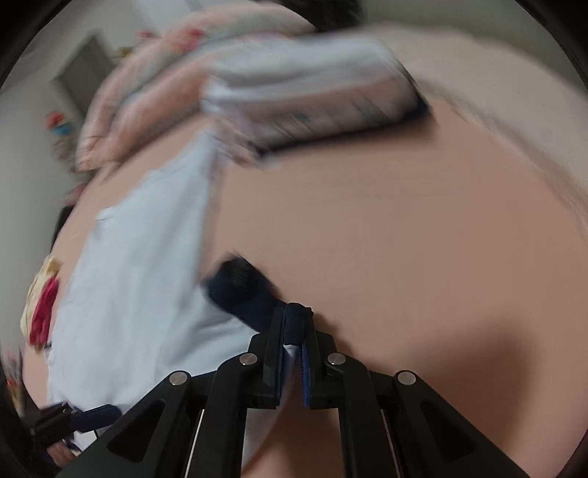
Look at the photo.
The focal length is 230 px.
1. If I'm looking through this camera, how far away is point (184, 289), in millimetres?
151mm.
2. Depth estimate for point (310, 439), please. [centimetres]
8.1cm.
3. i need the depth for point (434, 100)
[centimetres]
20.6cm.
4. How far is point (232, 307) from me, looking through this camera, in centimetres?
11.9cm.
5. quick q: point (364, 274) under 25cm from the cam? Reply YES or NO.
YES.
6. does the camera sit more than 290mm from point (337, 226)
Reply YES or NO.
NO.
